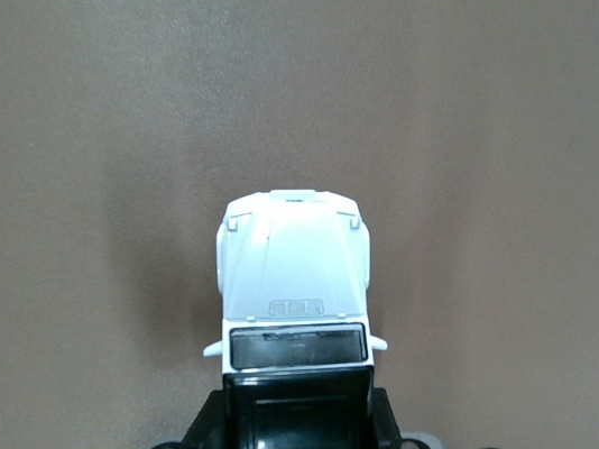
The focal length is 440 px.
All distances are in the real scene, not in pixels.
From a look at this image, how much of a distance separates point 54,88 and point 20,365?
10.0 cm

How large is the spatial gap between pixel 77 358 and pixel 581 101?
0.752 feet

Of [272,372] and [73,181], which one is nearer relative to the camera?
[272,372]

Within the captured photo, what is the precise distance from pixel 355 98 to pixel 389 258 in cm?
6.5

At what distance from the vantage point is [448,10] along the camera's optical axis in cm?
17.5

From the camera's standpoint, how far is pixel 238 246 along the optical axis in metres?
0.132

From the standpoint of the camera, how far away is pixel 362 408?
12.4 centimetres

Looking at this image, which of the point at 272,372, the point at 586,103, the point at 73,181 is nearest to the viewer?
the point at 272,372

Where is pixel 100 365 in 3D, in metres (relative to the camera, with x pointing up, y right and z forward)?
(-0.053, -0.074, 0.164)

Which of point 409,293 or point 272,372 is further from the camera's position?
point 409,293

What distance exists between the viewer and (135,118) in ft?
0.536

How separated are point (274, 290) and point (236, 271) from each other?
0.013 m

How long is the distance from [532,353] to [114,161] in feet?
0.617

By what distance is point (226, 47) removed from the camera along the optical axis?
16.6 centimetres

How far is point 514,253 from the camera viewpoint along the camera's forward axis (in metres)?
0.180

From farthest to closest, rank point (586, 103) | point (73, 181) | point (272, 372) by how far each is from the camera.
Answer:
point (586, 103), point (73, 181), point (272, 372)

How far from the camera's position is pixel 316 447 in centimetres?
12.0

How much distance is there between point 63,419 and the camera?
163 millimetres

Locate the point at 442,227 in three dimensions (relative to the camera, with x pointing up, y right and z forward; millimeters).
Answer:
(-1, 59, 177)

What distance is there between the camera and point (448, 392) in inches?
7.03

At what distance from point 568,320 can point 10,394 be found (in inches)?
8.93

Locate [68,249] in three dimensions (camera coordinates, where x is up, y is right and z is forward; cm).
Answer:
(-0.9, -8.3, 16.2)
